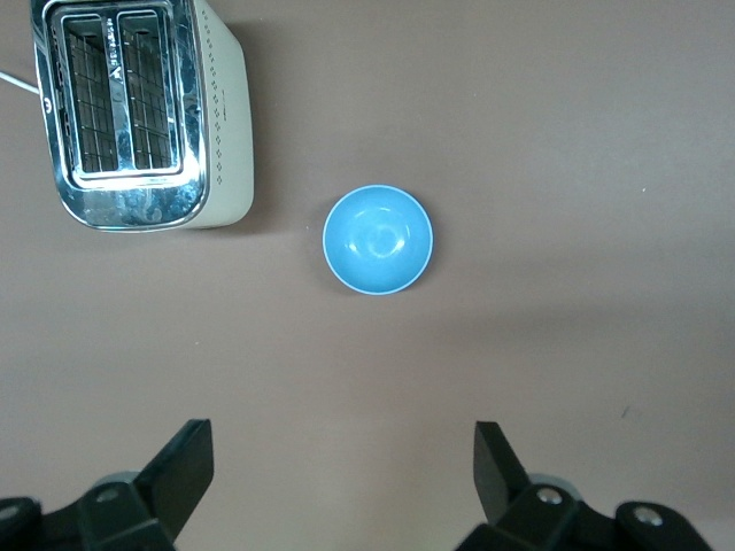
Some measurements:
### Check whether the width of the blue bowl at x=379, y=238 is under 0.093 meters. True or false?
false

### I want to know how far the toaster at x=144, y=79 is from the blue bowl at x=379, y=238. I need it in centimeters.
It's about 31.4 centimeters.

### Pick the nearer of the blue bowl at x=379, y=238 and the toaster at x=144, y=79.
It looks like the toaster is nearer.

